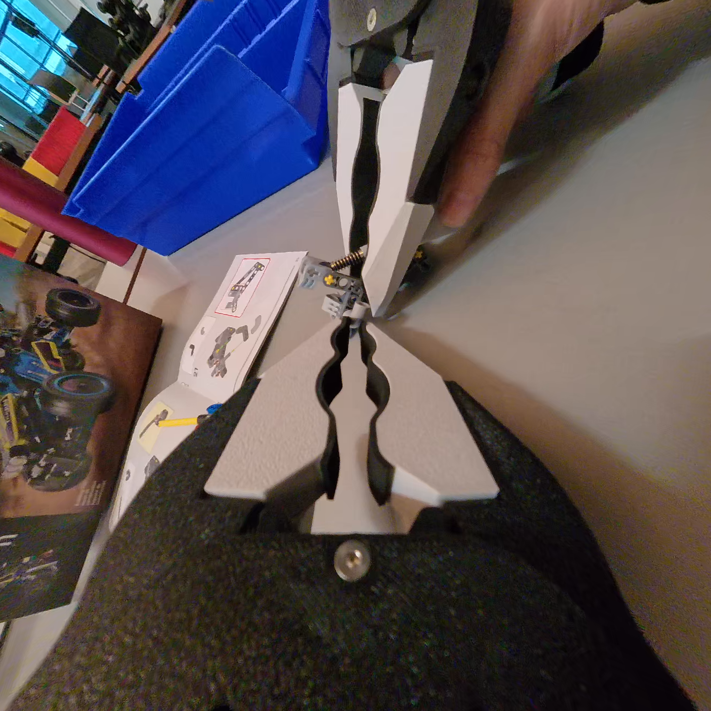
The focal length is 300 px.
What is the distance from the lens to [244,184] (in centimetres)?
28.8

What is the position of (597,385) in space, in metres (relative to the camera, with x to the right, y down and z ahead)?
(0.090, 0.011, 0.111)

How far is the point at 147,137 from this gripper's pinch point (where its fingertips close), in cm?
25.1

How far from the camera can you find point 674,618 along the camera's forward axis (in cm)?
8.3

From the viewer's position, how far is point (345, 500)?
0.15 meters

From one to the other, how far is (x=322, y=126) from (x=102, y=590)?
1.106ft

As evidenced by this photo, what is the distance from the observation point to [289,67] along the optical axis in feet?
1.16

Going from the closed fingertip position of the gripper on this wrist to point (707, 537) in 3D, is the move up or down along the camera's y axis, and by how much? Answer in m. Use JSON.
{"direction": "down", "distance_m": 0.067}

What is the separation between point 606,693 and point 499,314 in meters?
0.12

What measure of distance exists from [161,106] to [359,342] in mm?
241

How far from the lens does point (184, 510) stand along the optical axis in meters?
0.06

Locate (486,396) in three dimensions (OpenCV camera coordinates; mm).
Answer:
(57, 18, 130)

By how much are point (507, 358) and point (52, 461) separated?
1.104ft

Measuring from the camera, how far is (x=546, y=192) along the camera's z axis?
14.7 centimetres

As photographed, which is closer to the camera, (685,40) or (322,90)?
(685,40)

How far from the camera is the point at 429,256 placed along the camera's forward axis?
0.17m

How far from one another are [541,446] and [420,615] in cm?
9.3

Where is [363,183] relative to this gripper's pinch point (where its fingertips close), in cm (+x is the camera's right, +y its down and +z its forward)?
(0.4, -7.0, -0.5)

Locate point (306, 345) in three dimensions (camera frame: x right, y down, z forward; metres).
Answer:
(-0.019, -0.004, 0.113)

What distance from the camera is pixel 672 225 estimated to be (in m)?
0.12

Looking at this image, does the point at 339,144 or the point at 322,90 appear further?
the point at 322,90

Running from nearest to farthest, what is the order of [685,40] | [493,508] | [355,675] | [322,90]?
1. [355,675]
2. [493,508]
3. [685,40]
4. [322,90]

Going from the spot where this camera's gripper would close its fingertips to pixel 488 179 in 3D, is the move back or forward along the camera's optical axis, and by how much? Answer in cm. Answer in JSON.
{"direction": "back", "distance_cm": 2.7}

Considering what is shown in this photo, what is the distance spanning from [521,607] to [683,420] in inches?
3.80

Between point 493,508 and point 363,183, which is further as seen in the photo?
point 363,183

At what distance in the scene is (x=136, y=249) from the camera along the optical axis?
493 mm

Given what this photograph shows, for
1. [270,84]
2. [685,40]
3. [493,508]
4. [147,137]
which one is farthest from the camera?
[270,84]
